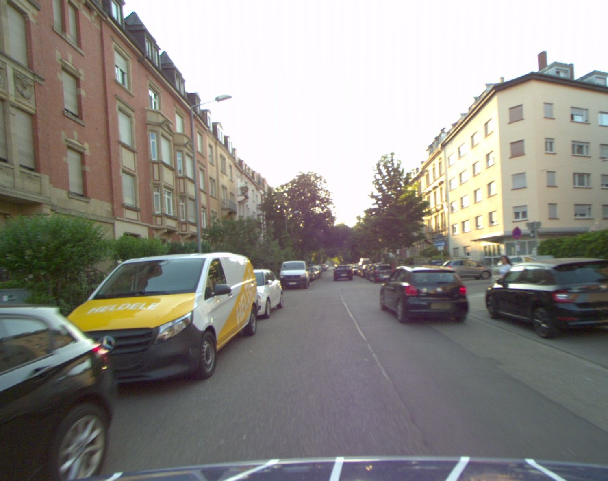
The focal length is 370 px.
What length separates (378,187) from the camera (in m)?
29.5

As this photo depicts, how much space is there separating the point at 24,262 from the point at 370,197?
26.0m

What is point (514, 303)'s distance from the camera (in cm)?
751

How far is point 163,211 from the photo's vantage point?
2610cm

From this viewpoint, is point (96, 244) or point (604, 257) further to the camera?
point (604, 257)

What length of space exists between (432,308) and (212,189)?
113 feet

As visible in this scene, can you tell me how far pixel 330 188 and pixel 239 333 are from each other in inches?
1827

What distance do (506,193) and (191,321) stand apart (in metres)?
33.0

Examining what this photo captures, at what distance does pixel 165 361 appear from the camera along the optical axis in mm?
4581

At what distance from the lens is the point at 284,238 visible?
4878 cm

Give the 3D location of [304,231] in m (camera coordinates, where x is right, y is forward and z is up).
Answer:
(0.37, 51.01, 1.07)

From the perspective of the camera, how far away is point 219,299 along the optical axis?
593 cm

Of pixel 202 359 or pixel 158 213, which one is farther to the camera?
pixel 158 213

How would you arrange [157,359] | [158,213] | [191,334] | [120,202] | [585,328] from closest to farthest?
[157,359], [191,334], [585,328], [120,202], [158,213]

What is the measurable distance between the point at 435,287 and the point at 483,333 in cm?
172

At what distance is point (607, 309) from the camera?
577 cm

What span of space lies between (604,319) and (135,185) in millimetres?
23888

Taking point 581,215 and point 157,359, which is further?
point 581,215

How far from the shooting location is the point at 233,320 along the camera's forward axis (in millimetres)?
6816

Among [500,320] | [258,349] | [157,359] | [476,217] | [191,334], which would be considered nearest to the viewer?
[157,359]

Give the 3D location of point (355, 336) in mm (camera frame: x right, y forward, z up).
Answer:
(1190, 8080, -2151)

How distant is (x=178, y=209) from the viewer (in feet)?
98.4

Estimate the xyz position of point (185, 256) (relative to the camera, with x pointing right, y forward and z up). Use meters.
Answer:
(-4.53, 15.02, -0.67)
